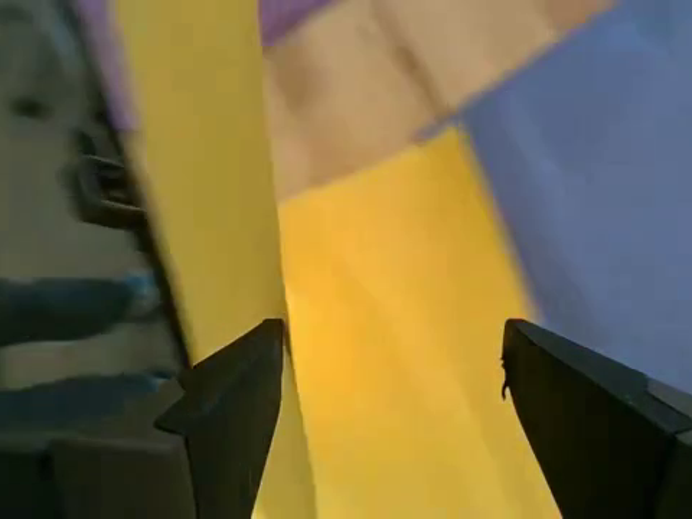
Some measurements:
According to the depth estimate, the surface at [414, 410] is 11.1 inches from the camera.
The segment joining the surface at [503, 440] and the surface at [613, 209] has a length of 5.6 inches.
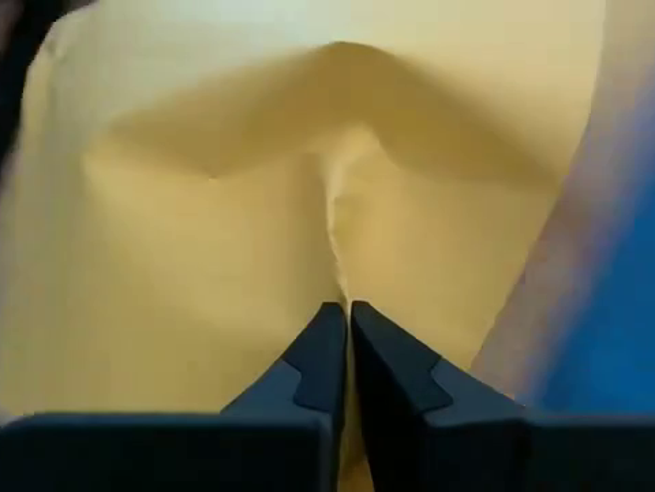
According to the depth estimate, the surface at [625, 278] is 8.2 inches from the camera.
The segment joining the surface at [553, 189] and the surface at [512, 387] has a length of 3.9 inches.
